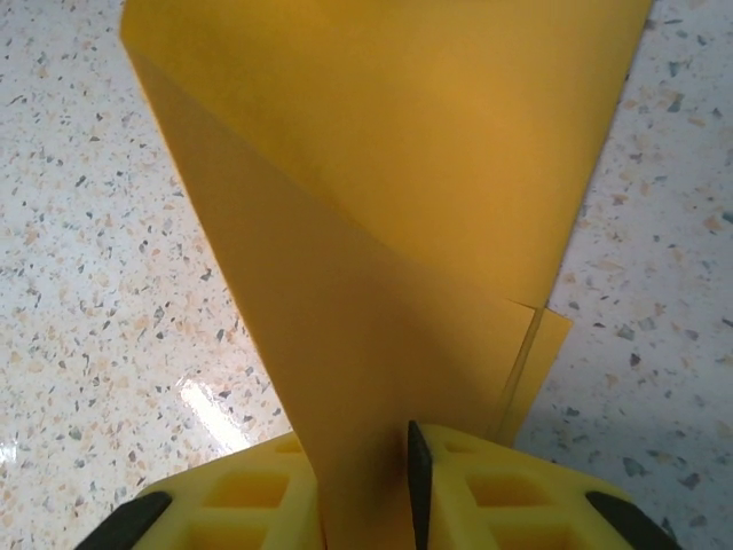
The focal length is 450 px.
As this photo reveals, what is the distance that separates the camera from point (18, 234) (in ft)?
0.477

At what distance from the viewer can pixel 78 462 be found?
12.4 centimetres

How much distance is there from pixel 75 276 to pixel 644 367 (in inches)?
6.06

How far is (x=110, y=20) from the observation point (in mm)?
151

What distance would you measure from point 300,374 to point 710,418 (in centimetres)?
8.0

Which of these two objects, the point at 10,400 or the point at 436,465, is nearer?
the point at 436,465

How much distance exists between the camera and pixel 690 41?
10.0 cm

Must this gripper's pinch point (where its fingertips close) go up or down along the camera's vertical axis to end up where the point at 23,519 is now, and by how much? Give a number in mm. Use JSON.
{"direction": "down", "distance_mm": 33}

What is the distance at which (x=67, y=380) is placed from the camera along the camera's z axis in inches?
5.11

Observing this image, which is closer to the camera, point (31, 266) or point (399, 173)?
point (399, 173)

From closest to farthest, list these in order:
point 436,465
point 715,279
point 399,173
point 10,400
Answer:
point 436,465, point 715,279, point 399,173, point 10,400

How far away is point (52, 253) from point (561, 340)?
14.9 cm

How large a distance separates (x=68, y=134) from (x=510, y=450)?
0.533 ft

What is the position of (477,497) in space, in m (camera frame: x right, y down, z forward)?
(0.017, 0.034, 0.070)

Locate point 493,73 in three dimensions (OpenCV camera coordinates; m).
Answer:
(0.030, -0.050, 0.108)

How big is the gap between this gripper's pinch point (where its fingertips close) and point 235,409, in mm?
41

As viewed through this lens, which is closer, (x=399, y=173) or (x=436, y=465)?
(x=436, y=465)

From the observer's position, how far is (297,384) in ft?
0.246

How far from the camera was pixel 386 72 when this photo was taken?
118 millimetres

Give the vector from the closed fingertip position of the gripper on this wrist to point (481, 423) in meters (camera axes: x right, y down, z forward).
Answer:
(0.023, -0.003, 0.004)

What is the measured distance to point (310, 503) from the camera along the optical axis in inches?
2.46

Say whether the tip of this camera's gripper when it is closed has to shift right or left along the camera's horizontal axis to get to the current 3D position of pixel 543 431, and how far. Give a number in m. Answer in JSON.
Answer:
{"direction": "right", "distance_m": 0.036}

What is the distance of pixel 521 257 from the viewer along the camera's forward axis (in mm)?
101

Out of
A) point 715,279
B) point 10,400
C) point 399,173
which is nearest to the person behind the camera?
point 715,279

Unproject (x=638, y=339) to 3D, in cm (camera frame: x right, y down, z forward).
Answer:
(5.6, 1.2, 9.2)

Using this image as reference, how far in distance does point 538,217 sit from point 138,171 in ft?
0.381
